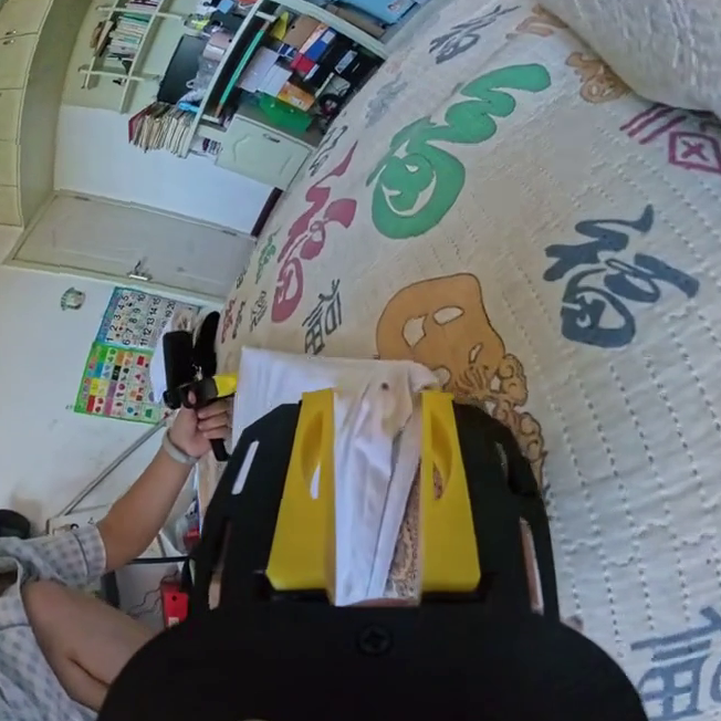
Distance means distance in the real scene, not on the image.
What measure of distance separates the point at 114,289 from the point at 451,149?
2374 mm

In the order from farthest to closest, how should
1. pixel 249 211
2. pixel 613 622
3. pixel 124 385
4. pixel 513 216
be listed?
pixel 249 211 > pixel 124 385 > pixel 513 216 > pixel 613 622

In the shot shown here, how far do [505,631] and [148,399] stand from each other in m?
2.060

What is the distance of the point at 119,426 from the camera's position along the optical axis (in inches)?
57.02

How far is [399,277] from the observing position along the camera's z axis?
0.637 feet

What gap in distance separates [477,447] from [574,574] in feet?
0.203

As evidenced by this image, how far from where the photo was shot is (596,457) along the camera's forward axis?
83 millimetres

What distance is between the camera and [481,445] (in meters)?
0.085

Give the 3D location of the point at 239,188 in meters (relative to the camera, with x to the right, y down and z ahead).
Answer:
(-1.004, -1.434, 2.293)

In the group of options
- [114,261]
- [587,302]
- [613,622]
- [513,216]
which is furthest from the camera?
[114,261]

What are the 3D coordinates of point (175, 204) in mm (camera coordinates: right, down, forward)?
(-1553, -1344, 2214)

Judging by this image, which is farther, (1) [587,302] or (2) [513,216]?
(2) [513,216]

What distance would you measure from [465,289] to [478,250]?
0.072ft

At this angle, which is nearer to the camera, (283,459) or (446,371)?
(283,459)

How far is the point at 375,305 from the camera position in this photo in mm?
208

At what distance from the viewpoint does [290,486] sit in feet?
0.248

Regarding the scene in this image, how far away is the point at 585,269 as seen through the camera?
100 millimetres

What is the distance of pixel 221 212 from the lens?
2438 millimetres

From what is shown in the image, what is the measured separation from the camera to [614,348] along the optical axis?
0.086m

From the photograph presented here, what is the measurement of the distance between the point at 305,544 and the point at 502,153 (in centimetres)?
20.3

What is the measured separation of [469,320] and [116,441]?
1.945 m

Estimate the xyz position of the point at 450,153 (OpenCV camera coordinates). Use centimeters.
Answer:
(5.6, -13.8, 17.6)

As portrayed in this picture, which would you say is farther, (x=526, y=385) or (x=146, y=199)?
(x=146, y=199)
